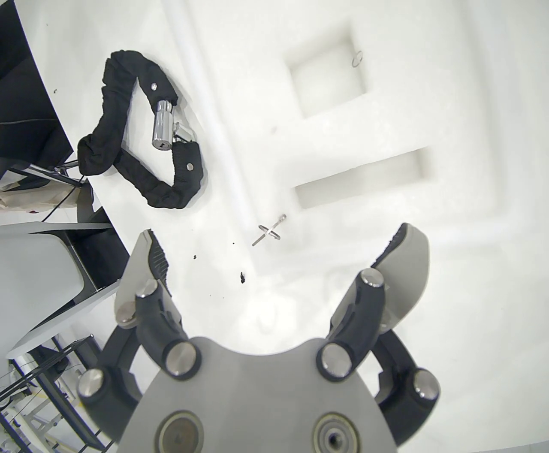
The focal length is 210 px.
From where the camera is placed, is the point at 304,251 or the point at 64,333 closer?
the point at 304,251

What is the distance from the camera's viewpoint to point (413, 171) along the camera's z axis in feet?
0.467

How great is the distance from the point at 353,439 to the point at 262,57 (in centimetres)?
21.9

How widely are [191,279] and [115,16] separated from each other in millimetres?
348

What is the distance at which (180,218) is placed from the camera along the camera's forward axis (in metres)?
0.273

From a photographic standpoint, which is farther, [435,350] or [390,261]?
[435,350]

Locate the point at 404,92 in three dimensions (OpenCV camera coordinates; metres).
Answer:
(0.096, -0.088, 0.133)

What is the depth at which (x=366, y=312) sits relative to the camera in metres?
0.070

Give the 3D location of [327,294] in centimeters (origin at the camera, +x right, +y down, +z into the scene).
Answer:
(7.0, 8.6, 22.9)

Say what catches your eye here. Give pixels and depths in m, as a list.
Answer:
- foam tray [433, 90]: 0.126 m
- key [270, 232]: 0.232 m

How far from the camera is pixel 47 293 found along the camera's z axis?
34.5 cm

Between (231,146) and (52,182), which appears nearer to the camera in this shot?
(231,146)

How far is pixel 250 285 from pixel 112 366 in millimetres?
199

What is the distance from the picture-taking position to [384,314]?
7.6 centimetres

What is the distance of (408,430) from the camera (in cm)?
5.4

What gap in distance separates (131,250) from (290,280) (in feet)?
0.858

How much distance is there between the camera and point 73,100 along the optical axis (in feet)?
0.936

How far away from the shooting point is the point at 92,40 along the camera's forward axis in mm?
246
